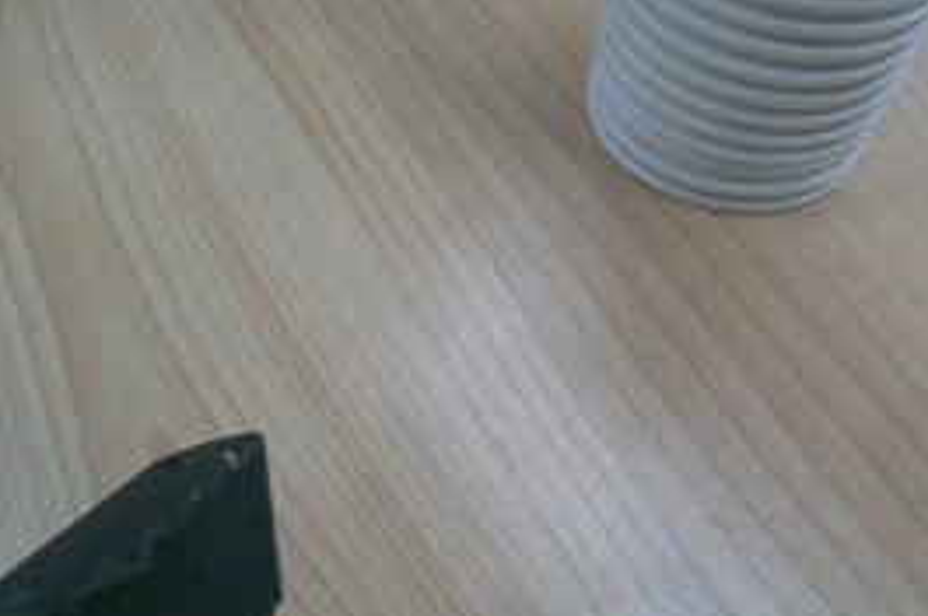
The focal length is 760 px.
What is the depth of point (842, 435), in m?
0.158
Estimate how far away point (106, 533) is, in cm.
6.6
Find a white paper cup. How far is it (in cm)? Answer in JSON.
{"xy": [740, 82], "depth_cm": 15.3}
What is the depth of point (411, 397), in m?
0.154
